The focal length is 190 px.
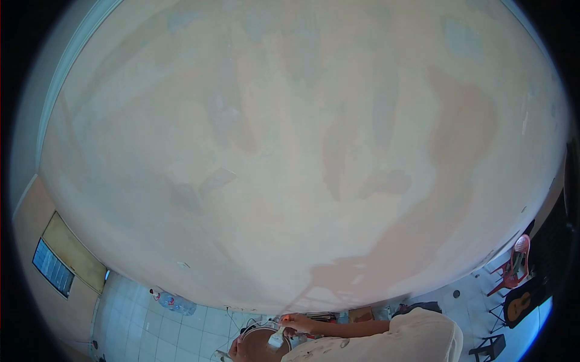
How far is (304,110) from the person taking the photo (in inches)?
15.76

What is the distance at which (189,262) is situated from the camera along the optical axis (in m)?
0.949

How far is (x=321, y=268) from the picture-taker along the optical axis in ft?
2.951

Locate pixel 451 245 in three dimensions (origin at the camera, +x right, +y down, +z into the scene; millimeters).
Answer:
(990, 392, 815)

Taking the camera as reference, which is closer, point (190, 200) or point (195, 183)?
point (195, 183)

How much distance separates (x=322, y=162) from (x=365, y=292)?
4.048ft

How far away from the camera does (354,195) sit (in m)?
0.571

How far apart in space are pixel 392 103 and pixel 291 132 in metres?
0.260

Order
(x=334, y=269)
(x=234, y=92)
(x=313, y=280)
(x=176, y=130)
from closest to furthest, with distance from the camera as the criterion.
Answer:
(x=234, y=92) < (x=176, y=130) < (x=334, y=269) < (x=313, y=280)

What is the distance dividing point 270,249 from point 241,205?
0.281 metres

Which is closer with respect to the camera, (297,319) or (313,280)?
(297,319)

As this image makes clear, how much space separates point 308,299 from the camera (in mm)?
1286

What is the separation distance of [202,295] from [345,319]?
1589 mm

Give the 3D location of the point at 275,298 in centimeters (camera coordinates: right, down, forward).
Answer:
(-16.1, 92.5, 128.9)

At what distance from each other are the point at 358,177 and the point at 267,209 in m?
0.312

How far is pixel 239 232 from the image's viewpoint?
2.314 ft

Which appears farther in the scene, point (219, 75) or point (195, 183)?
point (195, 183)

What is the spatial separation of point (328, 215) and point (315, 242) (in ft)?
0.564

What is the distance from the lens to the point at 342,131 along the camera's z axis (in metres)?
0.429

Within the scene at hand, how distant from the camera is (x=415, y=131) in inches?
16.04

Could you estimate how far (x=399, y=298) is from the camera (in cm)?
171.1

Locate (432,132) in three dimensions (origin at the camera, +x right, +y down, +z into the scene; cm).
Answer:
(38.9, -14.4, 40.5)

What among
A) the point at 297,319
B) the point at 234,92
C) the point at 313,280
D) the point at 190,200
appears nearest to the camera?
the point at 234,92
